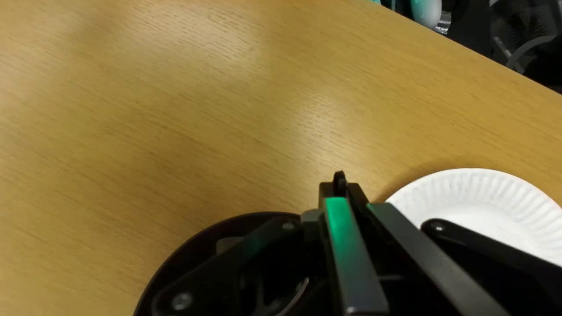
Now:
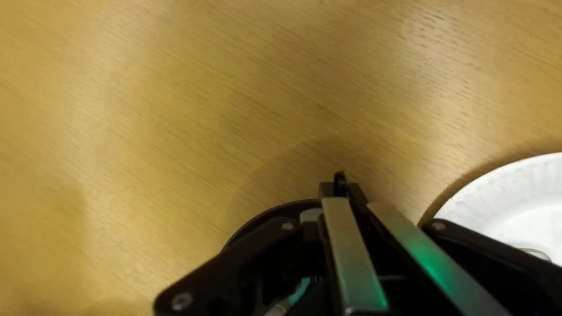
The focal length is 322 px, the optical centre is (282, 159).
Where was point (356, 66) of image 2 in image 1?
[288, 104]
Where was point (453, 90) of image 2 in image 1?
[369, 125]
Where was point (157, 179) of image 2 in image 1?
[62, 234]
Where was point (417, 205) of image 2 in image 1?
hidden
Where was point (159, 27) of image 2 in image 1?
[74, 61]
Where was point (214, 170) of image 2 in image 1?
[140, 214]
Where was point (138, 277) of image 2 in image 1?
out of view
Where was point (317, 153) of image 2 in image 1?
[257, 187]
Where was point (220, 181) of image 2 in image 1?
[148, 227]
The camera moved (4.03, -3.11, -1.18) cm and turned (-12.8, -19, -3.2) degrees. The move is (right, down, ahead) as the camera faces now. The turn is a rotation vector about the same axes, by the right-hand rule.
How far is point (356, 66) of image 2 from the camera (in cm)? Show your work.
Match in image 1: (288, 104)
Lens distortion: small
Without the rotation = (288, 104) rotated by (12.8, 19, 3.2) degrees = (410, 22)
Shift in x = 410 - 356 = 54 px
Pixels from centre = 410 - 282 = 128 px
Depth = (focal length × move right - pixels from centre × move ahead) / shift = (322 × 4.03 - 128 × (-1.18)) / 54 = (1297.66 - (-151.04)) / 54 = 1448.7 / 54 = 26.8 cm
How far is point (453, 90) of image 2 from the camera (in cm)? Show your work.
Match in image 1: (369, 125)
Lens distortion: small
Without the rotation = (369, 125) rotated by (12.8, 19, 3.2) degrees = (514, 45)
Shift in x = 514 - 453 = 61 px
Pixels from centre = 514 - 282 = 232 px
Depth = (focal length × move right - pixels from centre × move ahead) / shift = (322 × 4.03 - 232 × (-1.18)) / 61 = (1297.66 - (-273.76)) / 61 = 1571.42 / 61 = 25.8 cm
